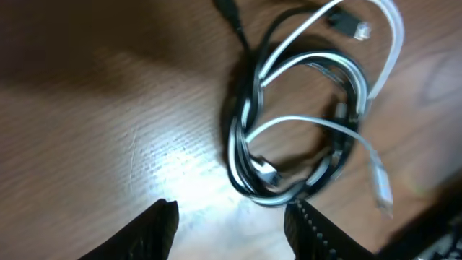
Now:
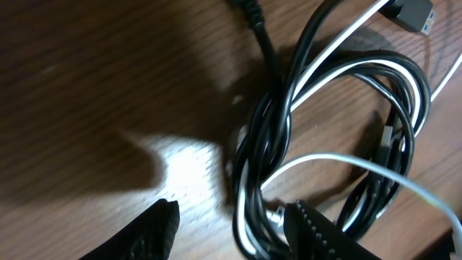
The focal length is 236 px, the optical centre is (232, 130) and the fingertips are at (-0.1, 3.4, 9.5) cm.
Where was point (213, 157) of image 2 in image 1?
[213, 118]
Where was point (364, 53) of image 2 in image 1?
[313, 50]
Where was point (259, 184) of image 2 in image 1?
[244, 136]
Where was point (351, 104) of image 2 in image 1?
[312, 88]
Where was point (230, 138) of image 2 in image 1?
[225, 106]
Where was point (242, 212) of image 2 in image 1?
[232, 153]
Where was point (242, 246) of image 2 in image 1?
[234, 180]
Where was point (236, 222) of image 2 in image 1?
[229, 163]
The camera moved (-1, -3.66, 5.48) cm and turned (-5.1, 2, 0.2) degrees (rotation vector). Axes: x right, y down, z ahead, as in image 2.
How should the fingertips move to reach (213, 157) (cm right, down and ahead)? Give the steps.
Same point in image 1: (213, 118)
Lens distortion: small
Corrected for the turn = (213, 118) rotated by (5.1, -2, -0.2) degrees = (204, 97)
Shift in y = 97 - 157 = -60 px
Pixels from centre = 97 - 130 = -33 px
Depth = (focal length * move down - pixels from centre * move ahead) / shift = (236 * (-3.66) - (-33) * 5.48) / (-60) = (-863.76 - (-180.84)) / (-60) = -682.92 / (-60) = 11.4 cm
Right of the camera = (x - centre x) * depth / focal length = (213 - 232) * 11.4 / 236 = -0.9 cm
Down from the camera = (y - centre y) * depth / focal length = (157 - 130) * 11.4 / 236 = 1.3 cm
From the fingertips = (right, down, depth) - fingertips = (-0.9, 1.3, 11.4) - (-0.1, 3.4, 9.5) = (-0.8, -2.1, 1.9) cm
Between the fingers? no
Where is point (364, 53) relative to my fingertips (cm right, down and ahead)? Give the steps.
Same point in image 1: (313, 50)
Lens distortion: small
Corrected for the turn = (313, 50) rotated by (5.1, -2, -0.2) degrees = (306, 27)
Shift in x = 306 - 364 = -58 px
Pixels from centre = 306 - 232 = 74 px
Depth = (focal length * move right - pixels from centre * move ahead) / shift = (236 * (-1) - 74 * 5.48) / (-58) = (-236 - 405.52) / (-58) = -641.52 / (-58) = 11.1 cm
Right of the camera = (x - centre x) * depth / focal length = (364 - 232) * 11.1 / 236 = 6.2 cm
Down from the camera = (y - centre y) * depth / focal length = (53 - 130) * 11.1 / 236 = -3.6 cm
From the fingertips = (right, down, depth) - fingertips = (6.2, -3.6, 11.1) - (-0.1, 3.4, 9.5) = (6.3, -7.0, 1.6) cm
Between the fingers? no
